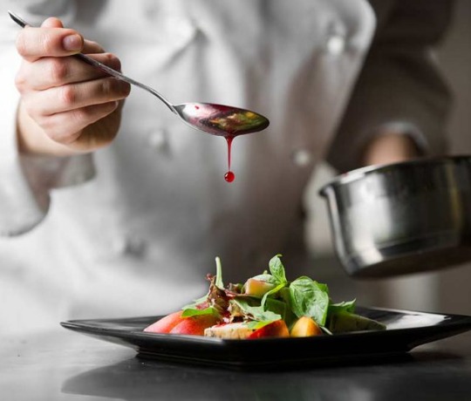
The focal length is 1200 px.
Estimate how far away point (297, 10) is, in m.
1.237
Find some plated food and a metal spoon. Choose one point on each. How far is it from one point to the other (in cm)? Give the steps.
Plated food: pixel (264, 309), depth ≈ 75.2 cm
Metal spoon: pixel (188, 111), depth ≈ 85.2 cm
Gap across the image ≈ 14.1 cm
Depth gap = 85.2 - 75.2 = 10.0 cm
Distance = √(gap across the image² + depth gap²) = √(14.1² + 10.0²) = 17.3 cm
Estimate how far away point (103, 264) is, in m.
1.171
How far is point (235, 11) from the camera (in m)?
1.202
